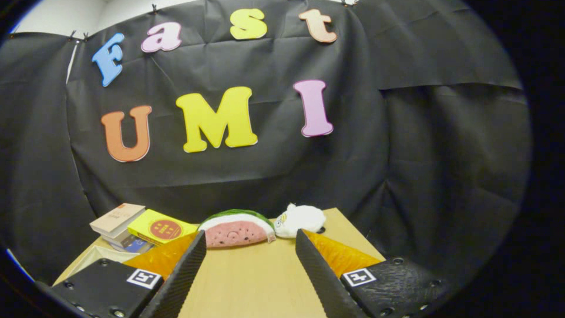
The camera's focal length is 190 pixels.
distance from camera to the surface at column 399, row 77: 74 centimeters
farthest of the surface at column 309, row 136 and the surface at column 258, row 270: the surface at column 309, row 136
distance camera to the surface at column 247, row 66: 78 centimeters
